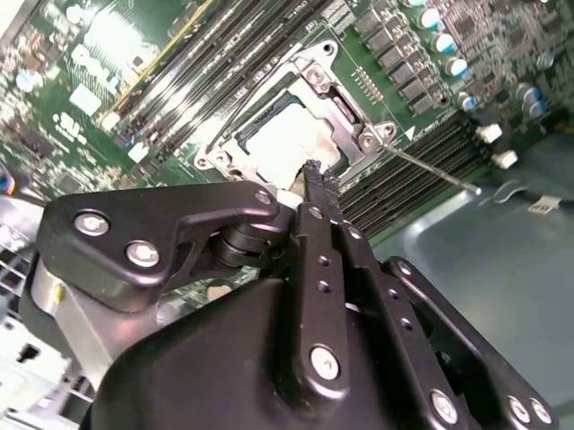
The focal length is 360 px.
> Is it the point at (130, 318) or the thin metal locking lever seen at (430, 170) that's farther from the camera? Tell me briefly.
Looks like the thin metal locking lever seen at (430, 170).
> Is it the point at (425, 191) or the point at (39, 347) that's farther from the camera? Tell me briefly.
Looks like the point at (425, 191).
> Is it the cpu cover seen at (344, 103) or the point at (436, 341) that's farther from the camera? Tell me briefly.
Looks like the cpu cover seen at (344, 103).
